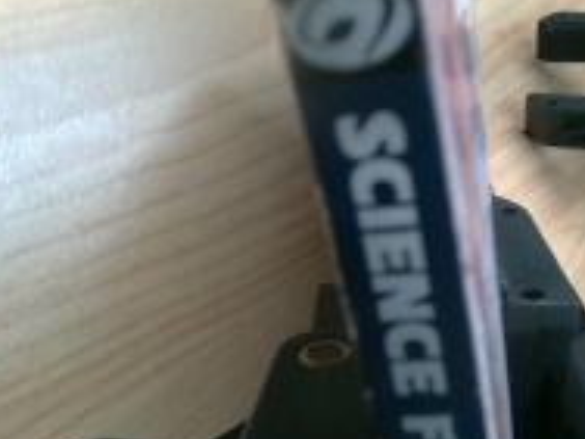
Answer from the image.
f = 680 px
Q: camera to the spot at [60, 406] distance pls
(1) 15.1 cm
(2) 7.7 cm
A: 1
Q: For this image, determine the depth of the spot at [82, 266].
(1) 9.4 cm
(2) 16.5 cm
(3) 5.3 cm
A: 2
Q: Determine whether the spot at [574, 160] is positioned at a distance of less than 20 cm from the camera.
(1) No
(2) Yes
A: 1
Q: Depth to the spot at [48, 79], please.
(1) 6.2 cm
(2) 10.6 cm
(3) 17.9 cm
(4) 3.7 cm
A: 3
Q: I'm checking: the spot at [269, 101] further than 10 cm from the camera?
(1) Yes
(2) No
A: 1
